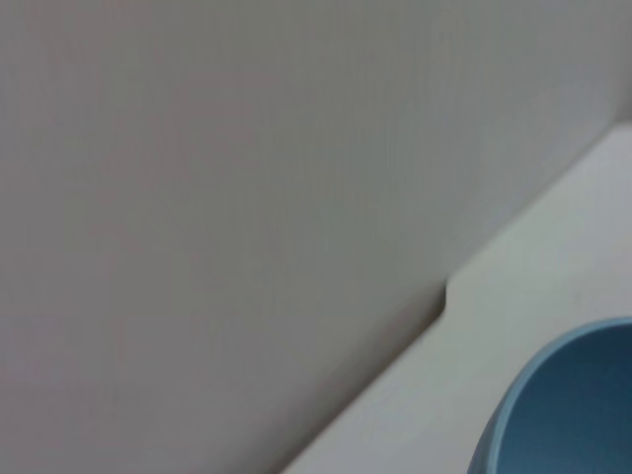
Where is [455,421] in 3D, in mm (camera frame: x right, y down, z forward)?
(105, 131, 435)

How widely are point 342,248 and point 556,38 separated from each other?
30.2 centimetres

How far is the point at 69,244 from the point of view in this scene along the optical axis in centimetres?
26.6

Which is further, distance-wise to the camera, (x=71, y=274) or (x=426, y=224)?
(x=426, y=224)

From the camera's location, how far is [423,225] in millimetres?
481

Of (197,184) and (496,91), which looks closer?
(197,184)

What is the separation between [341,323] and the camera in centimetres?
44.1

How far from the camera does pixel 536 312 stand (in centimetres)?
51.7

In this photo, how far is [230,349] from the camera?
1.190ft

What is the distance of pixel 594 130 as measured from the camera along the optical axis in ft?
2.290

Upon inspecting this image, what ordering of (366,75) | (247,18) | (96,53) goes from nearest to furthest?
(96,53) → (247,18) → (366,75)

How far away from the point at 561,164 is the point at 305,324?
0.395m

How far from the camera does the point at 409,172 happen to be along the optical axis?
0.440 metres

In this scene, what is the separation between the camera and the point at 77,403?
297 millimetres

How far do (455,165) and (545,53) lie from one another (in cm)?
14.8

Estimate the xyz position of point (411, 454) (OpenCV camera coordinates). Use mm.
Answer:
(70, 148, 417)

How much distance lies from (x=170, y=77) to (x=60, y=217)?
0.079m
